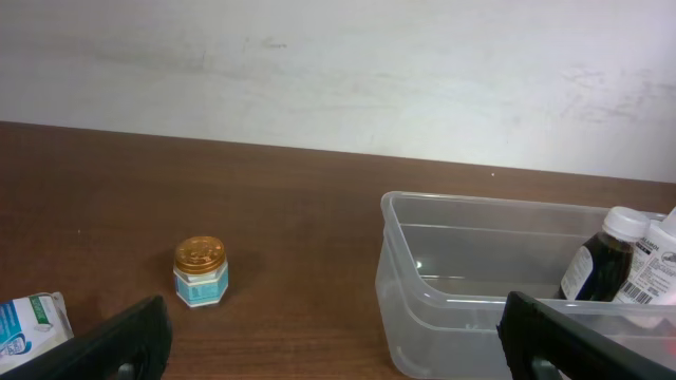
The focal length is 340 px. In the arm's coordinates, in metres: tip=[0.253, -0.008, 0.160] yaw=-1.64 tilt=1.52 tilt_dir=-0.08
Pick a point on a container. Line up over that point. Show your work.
Container: pixel (444, 306)
Where the gripper would land: below the image
Error right in the image ≈ 0.078 m
Error up in the image ≈ 0.085 m
Image right, in the arm's axes = (cos(yaw), sin(yaw)) = (cos(-1.64), sin(-1.64)) = (-0.069, -0.998)
Image up, in the arm's axes = (-sin(yaw), cos(yaw)) = (0.998, -0.069)
Move = error right × image right + error up × image up = 0.078 × (-0.069, -0.998) + 0.085 × (0.998, -0.069) = (0.079, -0.084) m
New position = tip + move = (0.253, -0.008) + (0.079, -0.084) = (0.332, -0.092) m
Distance to move = √(0.079² + (-0.084)²) = 0.115 m
Lined up before moving (within 0.02 m)? 0.115 ≥ 0.02, so no
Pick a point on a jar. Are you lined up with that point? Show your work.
Jar: pixel (201, 271)
Where the gripper would land: below the image
Error right in the image ≈ -0.093 m
Error up in the image ≈ 0.142 m
Image right, in the arm's axes = (cos(yaw), sin(yaw)) = (cos(-1.64), sin(-1.64)) = (-0.069, -0.998)
Image up, in the arm's axes = (-sin(yaw), cos(yaw)) = (0.998, -0.069)
Move = error right × image right + error up × image up = -0.093 × (-0.069, -0.998) + 0.142 × (0.998, -0.069) = (0.148, 0.083) m
New position = tip + move = (0.253, -0.008) + (0.148, 0.083) = (0.401, 0.075) m
Distance to move = √(0.148² + 0.083²) = 0.170 m
Lined up (within 0.02 m)? 0.170 ≥ 0.02, so no
